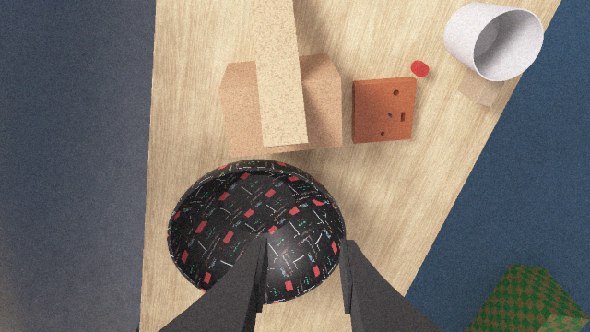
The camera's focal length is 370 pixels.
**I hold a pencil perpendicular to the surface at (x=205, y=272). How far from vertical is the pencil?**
71 degrees

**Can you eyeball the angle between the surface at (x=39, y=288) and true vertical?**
0 degrees

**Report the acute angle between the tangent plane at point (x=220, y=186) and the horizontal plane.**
38 degrees

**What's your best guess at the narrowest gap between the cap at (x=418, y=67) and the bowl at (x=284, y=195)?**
7.9 inches

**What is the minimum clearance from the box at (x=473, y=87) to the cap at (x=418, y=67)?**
2.5 inches

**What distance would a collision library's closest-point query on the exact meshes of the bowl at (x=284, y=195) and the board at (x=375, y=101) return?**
3.2 inches

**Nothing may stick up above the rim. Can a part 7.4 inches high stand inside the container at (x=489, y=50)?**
No

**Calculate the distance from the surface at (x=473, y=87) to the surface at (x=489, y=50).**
2.3 inches

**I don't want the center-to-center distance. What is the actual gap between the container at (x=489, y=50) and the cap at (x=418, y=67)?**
1.3 inches

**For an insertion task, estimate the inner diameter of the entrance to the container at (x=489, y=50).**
3.1 inches

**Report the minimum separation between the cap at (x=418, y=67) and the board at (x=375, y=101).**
0.2 inches

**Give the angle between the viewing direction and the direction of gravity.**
30 degrees

